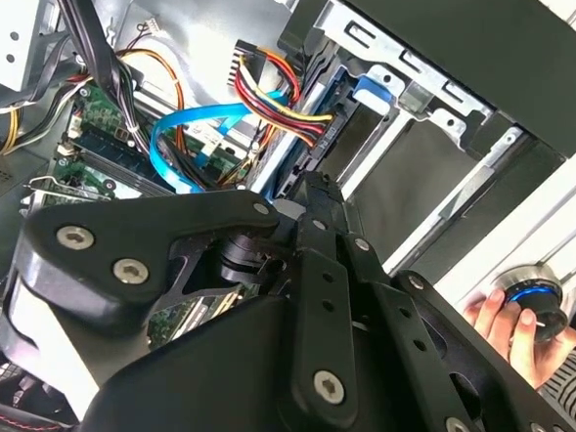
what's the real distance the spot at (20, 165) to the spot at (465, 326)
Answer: Roughly 0.372 m
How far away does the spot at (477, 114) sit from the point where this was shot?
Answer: Roughly 0.164 m
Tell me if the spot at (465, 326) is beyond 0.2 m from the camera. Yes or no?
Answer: No
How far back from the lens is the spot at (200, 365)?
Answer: Roughly 0.064 m
